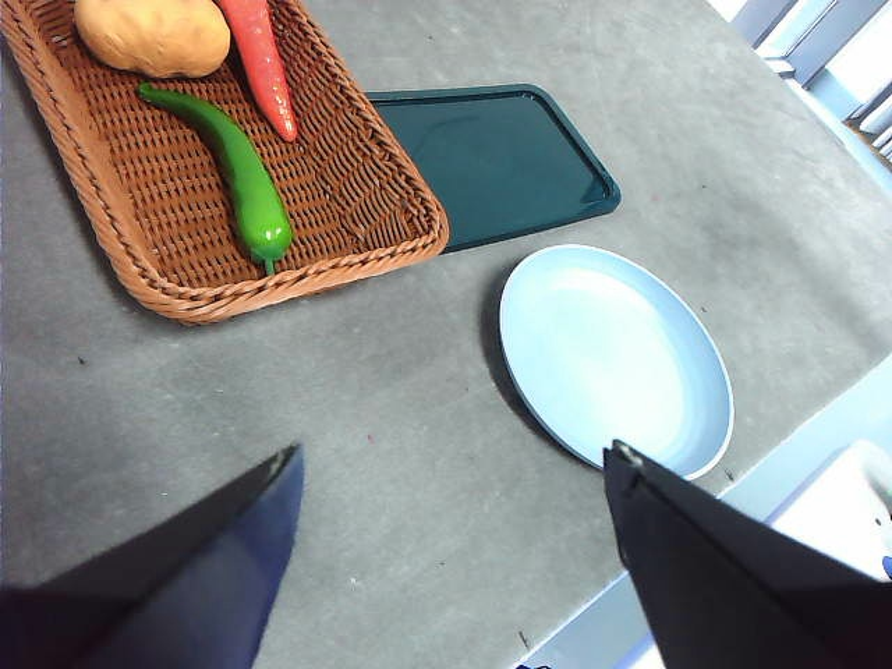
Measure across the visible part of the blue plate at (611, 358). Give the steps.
True span ≈ 19.9 cm
Opposite edges: (521, 264), (709, 468)
Apparent span = √((709 − 521)² + (468 − 264)²) = 277 px
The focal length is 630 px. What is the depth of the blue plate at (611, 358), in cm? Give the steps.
Depth = focal length × true span / apparent span = 630 × 19.9 / 277 = 45.3 cm
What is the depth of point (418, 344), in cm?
42.4
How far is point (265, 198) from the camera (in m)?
0.380
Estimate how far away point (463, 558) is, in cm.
35.9
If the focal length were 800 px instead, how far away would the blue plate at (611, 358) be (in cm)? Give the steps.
Depth = focal length × true span / apparent span = 800 × 19.9 / 277 = 57.5 cm
